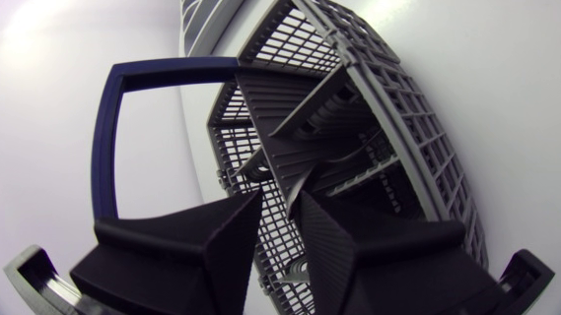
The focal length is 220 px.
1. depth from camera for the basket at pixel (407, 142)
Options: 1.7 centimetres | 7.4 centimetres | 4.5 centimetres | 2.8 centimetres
7.4 centimetres
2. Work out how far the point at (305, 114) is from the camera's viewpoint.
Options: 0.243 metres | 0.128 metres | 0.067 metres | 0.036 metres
0.128 metres
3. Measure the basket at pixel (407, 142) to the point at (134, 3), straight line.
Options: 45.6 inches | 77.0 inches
45.6 inches
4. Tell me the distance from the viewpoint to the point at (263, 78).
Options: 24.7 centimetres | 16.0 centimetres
16.0 centimetres
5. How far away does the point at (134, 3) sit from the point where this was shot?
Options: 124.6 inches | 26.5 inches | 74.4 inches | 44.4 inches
26.5 inches
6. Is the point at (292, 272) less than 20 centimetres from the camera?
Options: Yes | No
Yes
